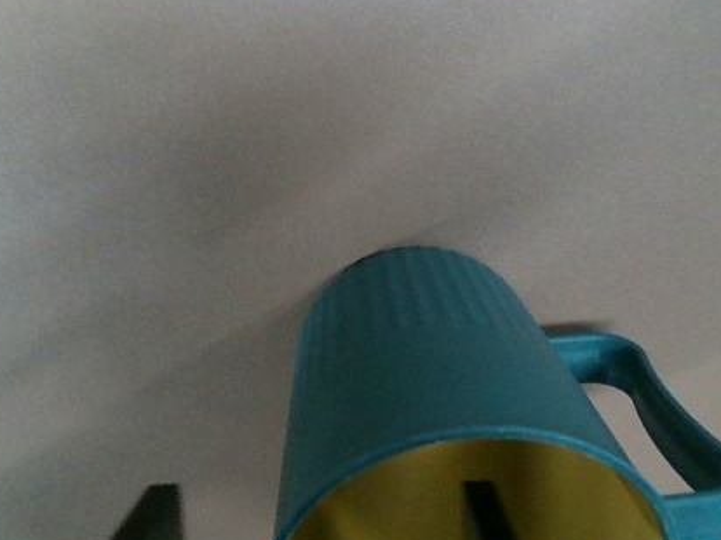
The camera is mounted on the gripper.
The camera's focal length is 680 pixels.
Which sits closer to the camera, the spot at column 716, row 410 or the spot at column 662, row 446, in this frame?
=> spot at column 662, row 446
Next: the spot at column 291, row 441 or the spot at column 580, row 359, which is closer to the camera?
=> spot at column 291, row 441
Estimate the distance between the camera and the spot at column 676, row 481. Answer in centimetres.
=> 26.0
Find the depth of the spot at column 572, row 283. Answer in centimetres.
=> 22.3
